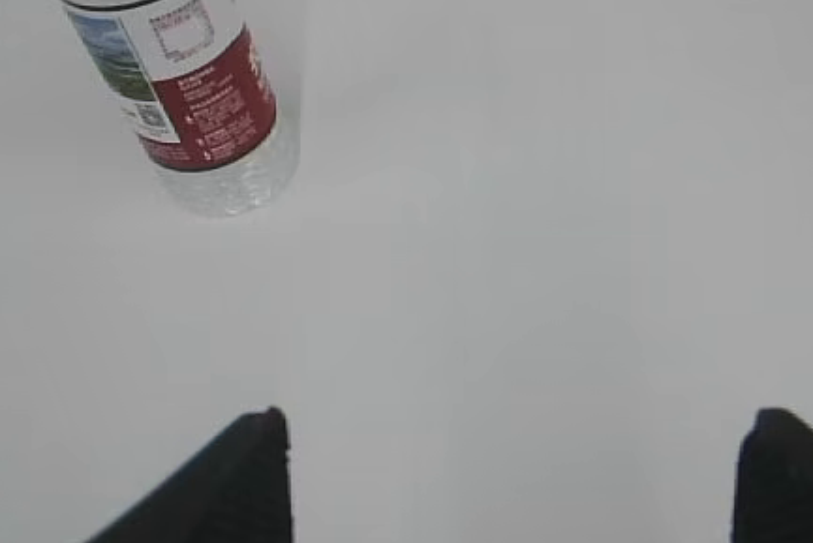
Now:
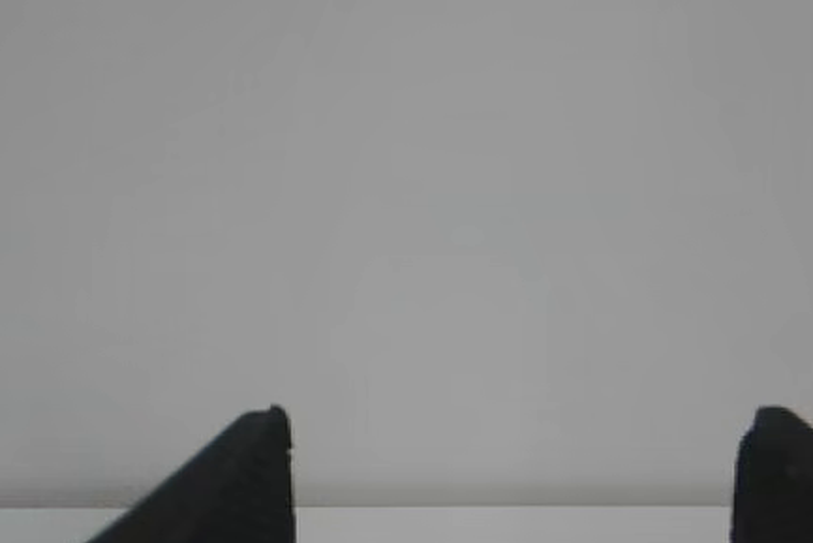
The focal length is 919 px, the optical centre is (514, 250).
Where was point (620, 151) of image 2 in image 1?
out of view
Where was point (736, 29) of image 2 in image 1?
out of view
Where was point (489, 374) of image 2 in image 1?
out of view
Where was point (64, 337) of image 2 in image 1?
out of view
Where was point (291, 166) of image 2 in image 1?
out of view
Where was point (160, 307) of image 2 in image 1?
out of view
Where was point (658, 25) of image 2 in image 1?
out of view
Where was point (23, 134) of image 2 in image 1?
out of view
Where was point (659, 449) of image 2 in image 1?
out of view
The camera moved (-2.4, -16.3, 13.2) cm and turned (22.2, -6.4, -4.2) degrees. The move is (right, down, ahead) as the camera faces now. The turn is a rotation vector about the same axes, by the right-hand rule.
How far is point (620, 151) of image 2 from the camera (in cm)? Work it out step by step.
Same point in image 1: out of view, so can't triangulate
Depth ~ 42.7 cm
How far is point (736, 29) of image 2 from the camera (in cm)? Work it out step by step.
Same point in image 1: out of view, so can't triangulate
Depth ~ 39.3 cm
